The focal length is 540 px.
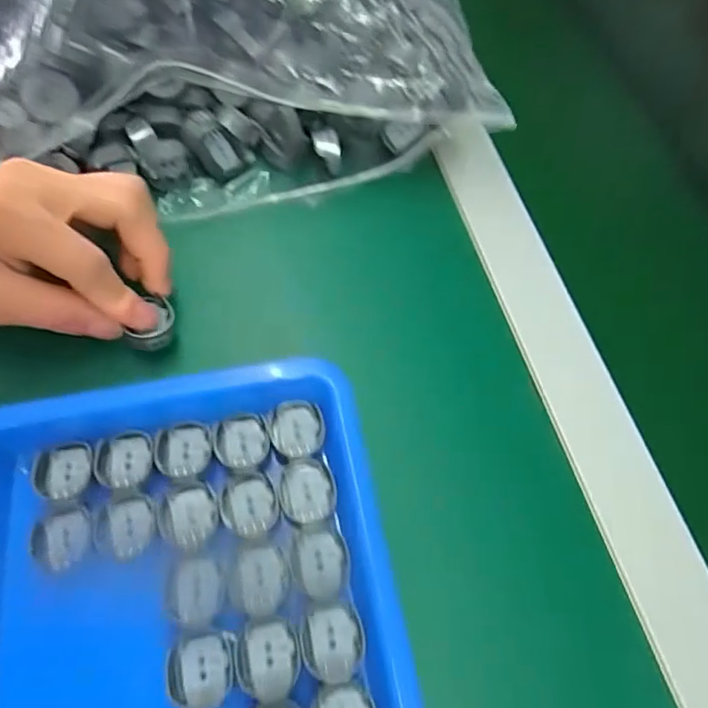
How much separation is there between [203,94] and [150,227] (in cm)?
11.7

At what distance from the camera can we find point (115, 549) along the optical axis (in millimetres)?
233

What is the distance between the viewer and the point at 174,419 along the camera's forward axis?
0.253 m

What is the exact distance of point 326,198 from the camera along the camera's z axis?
325 millimetres

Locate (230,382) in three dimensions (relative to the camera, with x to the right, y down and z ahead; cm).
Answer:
(-5.7, 1.3, 25.2)

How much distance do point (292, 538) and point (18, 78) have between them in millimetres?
287

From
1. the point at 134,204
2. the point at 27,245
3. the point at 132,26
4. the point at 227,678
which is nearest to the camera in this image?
the point at 227,678

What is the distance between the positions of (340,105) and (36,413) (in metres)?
0.227

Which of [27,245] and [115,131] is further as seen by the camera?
[115,131]

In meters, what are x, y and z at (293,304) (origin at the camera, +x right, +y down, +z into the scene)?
(-0.042, -0.034, 0.375)

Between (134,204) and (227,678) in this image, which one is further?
(134,204)

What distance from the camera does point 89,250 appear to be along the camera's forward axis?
0.796 feet

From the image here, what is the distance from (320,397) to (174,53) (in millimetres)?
214

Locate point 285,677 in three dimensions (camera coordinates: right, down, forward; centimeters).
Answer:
(-2.7, 12.6, 21.2)

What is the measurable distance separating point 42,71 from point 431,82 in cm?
21.5

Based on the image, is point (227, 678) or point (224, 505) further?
point (224, 505)

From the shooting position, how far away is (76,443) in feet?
0.814

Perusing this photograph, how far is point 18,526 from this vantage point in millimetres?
233

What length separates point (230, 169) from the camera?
33.2 cm

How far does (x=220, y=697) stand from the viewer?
0.208 m

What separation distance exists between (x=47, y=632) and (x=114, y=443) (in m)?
0.079

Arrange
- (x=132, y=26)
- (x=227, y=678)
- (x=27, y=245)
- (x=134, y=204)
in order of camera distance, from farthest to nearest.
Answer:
(x=132, y=26) → (x=134, y=204) → (x=27, y=245) → (x=227, y=678)

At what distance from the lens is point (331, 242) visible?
0.345 m
